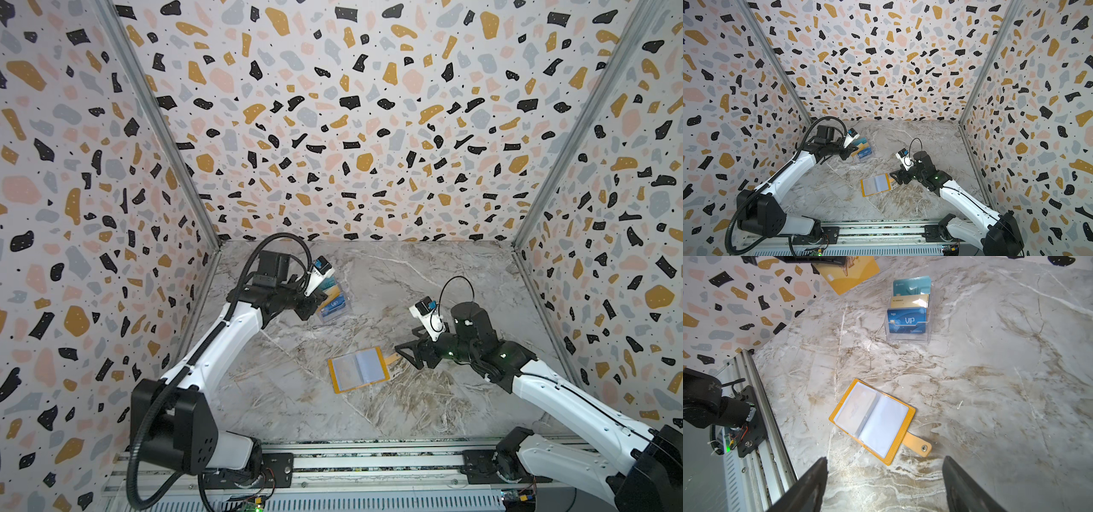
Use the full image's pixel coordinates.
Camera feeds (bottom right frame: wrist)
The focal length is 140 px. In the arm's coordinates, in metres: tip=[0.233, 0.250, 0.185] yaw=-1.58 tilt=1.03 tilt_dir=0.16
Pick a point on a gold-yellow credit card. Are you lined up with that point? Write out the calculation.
Gold-yellow credit card: pixel (848, 274)
Where the gripper would land if lowered vertically: (912, 469)
Error right in the picture ~ -0.045 m
Error up in the picture ~ 0.224 m
Picture right, in the arm's axes = (cos(yaw), sin(yaw)) = (cos(-1.58), sin(-1.58)) = (-0.009, -1.000)
Picture up, in the arm's axes = (-sin(yaw), cos(yaw)) = (1.000, -0.009)
Move = error right * picture right + error up * picture up = -0.045 * (-0.009, -1.000) + 0.224 * (1.000, -0.009) = (0.224, 0.043) m
New position = tip + move = (0.233, 0.250) + (0.224, 0.043) = (0.457, 0.293) m
Length of the move = sqrt(0.224**2 + 0.043**2) = 0.228 m
Lined up (within 0.02 m)? 0.228 >= 0.02, so no
